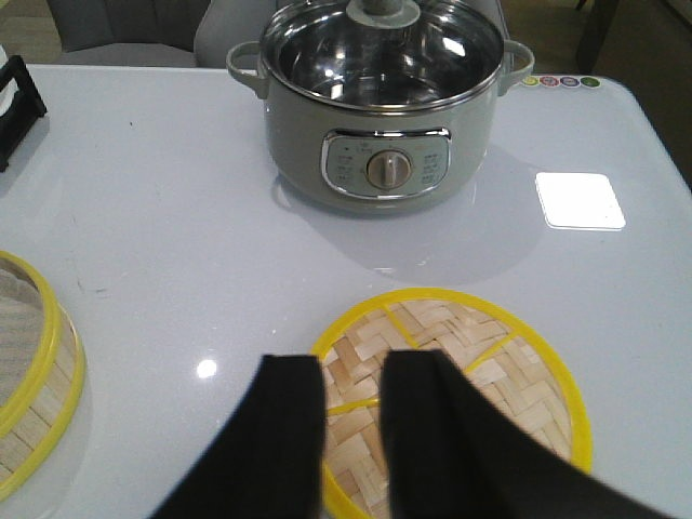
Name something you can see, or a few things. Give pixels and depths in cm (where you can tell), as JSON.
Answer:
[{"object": "pot", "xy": [384, 103]}, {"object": "tabletop", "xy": [163, 216], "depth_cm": 56.5}, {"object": "control panel", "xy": [386, 164], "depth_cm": 48.1}]

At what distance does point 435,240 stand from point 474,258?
4.4 cm

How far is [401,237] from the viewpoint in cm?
55.1

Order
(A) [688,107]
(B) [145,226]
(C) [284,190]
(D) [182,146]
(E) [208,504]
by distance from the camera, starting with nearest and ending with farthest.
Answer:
1. (E) [208,504]
2. (B) [145,226]
3. (C) [284,190]
4. (D) [182,146]
5. (A) [688,107]

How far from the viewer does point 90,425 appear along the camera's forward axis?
1.349ft

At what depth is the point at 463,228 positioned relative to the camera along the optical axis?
56.0cm

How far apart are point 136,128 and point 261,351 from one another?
0.369 metres

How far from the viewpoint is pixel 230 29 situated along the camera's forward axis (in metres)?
0.810

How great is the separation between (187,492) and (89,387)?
409 millimetres

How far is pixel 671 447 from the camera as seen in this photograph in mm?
409

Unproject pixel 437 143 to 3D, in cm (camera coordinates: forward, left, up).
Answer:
(48.0, -8.5, 9.3)

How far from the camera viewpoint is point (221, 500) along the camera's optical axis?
73 mm

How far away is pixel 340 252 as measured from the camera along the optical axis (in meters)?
0.536

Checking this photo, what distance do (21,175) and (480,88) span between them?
0.506m

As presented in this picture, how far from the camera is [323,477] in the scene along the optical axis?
36.1 centimetres

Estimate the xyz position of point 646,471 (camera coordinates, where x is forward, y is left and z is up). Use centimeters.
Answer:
(39.6, -22.4, -16.6)

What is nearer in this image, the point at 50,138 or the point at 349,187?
the point at 349,187

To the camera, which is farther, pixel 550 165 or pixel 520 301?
pixel 550 165
